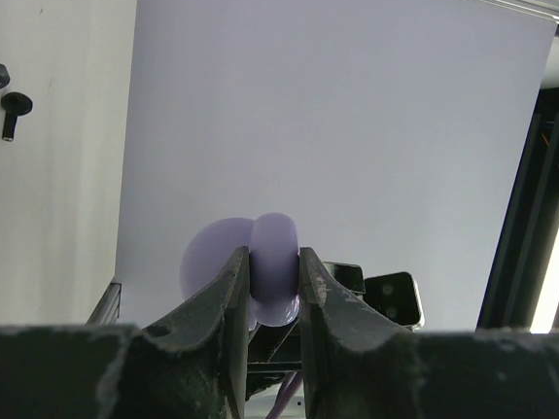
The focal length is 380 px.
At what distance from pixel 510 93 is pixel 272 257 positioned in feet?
3.203

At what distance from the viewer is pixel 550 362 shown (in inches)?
1.30

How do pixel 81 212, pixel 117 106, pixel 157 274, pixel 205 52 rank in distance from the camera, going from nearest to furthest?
pixel 81 212, pixel 117 106, pixel 205 52, pixel 157 274

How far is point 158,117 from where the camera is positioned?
29.01 inches

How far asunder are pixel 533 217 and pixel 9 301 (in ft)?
7.936

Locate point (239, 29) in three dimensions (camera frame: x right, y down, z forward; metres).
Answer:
(-0.078, -0.352, 0.731)

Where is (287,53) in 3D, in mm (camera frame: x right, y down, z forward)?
(16, -315, 759)

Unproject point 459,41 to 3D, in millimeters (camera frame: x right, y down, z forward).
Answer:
(400, -374, 828)

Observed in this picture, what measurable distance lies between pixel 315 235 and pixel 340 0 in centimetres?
49.9

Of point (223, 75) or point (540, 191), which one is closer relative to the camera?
point (223, 75)

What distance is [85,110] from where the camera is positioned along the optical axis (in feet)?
1.387

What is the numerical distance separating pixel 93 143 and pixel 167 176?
290 mm

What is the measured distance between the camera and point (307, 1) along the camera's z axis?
0.743 meters

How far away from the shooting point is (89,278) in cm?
54.2

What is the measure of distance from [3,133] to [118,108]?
368mm

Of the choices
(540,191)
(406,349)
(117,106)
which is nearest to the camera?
(406,349)

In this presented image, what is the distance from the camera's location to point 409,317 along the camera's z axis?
288 mm

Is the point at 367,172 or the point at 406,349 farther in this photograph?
the point at 367,172

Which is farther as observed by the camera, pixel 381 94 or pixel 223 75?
pixel 381 94

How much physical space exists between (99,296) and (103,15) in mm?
427

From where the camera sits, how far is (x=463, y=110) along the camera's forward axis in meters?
0.873

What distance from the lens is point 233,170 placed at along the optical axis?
31.26 inches

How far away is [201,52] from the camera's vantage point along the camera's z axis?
2.384 ft
